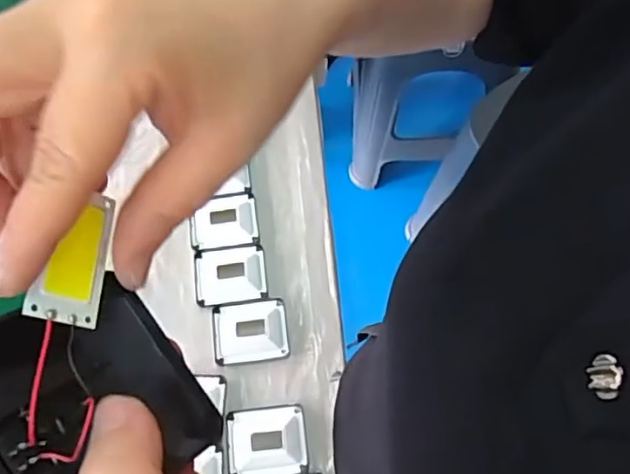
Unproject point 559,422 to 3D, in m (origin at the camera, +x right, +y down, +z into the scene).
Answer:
(0.085, 0.065, 0.209)

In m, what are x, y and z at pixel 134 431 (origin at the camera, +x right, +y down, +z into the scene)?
(-0.046, 0.050, 0.154)

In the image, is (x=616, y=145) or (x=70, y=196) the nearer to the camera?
(x=70, y=196)

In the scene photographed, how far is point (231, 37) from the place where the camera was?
0.167 meters

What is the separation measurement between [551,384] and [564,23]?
154 mm

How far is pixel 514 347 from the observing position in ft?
0.764

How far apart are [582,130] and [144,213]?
0.544ft

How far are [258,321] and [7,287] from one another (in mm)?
490

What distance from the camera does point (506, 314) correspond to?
24.1 centimetres

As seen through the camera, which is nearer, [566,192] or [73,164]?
[73,164]

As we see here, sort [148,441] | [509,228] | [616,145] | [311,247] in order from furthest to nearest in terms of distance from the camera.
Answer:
[311,247] > [509,228] > [616,145] > [148,441]

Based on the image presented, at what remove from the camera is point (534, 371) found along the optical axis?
0.730 feet

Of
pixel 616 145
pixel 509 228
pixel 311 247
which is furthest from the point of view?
pixel 311 247

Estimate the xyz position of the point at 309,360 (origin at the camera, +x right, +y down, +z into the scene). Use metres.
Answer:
(-0.006, 0.133, 0.647)

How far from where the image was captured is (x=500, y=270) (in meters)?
0.248

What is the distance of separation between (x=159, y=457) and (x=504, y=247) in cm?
16.1

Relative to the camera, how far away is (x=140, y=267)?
0.183 metres

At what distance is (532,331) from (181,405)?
5.21 inches

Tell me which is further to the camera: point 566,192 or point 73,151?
point 566,192

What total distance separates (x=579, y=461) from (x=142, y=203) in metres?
0.165

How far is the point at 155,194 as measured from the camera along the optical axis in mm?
181

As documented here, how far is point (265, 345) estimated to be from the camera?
653 millimetres

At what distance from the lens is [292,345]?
2.143ft
